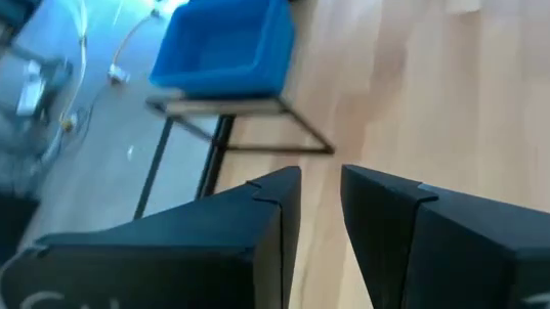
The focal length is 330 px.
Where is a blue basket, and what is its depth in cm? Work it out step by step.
Location: (225, 51)
Edges: (163, 39), (293, 35)
Size in pixels = √((293 - 163)² + (39 - 35)²) = 130 px
True size ≈ 16.0 cm
Depth = focal length × true size / size in pixels = 330 × 16.0 / 130 = 40.6 cm
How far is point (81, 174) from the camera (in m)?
2.114
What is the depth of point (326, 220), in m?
0.448
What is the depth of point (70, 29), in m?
3.016
